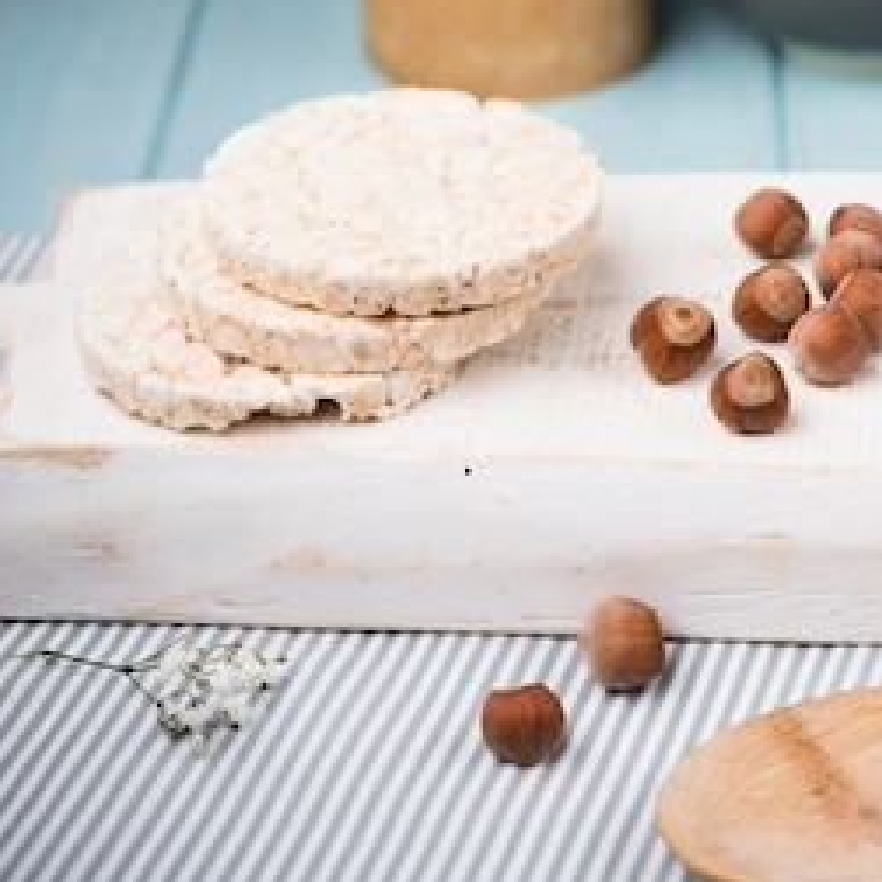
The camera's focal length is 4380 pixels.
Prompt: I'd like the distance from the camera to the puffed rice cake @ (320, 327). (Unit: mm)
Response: 1034 mm

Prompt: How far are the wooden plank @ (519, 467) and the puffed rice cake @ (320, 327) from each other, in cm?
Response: 5.8 cm

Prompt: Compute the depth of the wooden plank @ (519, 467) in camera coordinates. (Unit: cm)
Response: 103.2 cm

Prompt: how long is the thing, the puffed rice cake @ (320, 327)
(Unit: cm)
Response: 8.5 cm

